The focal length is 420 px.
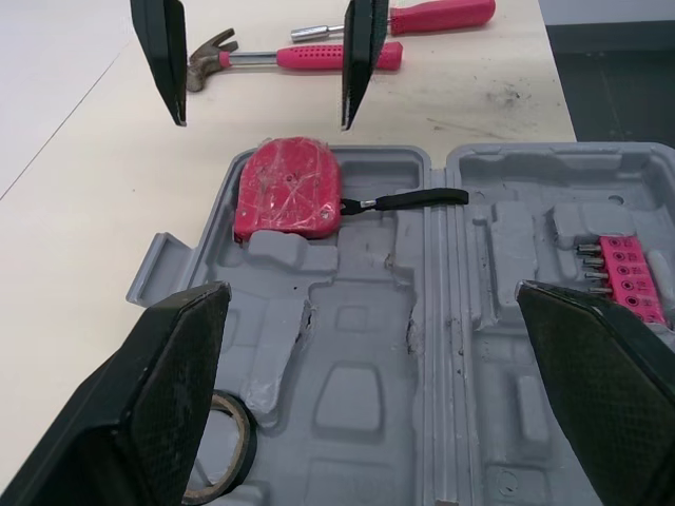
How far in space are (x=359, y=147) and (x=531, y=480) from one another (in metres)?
0.187

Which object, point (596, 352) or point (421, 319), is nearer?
point (596, 352)

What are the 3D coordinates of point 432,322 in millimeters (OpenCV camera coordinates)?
(40, 30, 181)

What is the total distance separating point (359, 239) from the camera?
0.730 ft

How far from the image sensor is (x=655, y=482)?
6.1 centimetres

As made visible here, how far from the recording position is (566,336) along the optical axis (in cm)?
8.1

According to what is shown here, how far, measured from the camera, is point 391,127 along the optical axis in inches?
11.41

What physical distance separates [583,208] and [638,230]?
27mm

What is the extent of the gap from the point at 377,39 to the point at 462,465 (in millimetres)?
164

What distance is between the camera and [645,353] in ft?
0.206

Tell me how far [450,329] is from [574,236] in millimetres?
78

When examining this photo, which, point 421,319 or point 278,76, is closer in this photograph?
point 421,319

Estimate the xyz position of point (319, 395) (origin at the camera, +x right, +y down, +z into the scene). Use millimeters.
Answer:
(-9, 61, 176)

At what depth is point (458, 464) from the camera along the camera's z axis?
14.8 centimetres

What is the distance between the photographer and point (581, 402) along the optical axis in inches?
3.00

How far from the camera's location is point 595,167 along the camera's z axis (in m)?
0.220

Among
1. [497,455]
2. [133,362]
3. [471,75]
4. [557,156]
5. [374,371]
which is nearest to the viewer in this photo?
[133,362]

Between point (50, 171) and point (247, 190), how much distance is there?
7.89 inches

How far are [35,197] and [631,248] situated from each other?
0.382 meters

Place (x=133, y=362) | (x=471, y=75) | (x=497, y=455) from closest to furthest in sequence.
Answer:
(x=133, y=362) → (x=497, y=455) → (x=471, y=75)

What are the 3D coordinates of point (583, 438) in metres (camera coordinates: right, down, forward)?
(0.045, 0.034, 0.076)

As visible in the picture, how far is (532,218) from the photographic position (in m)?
0.205
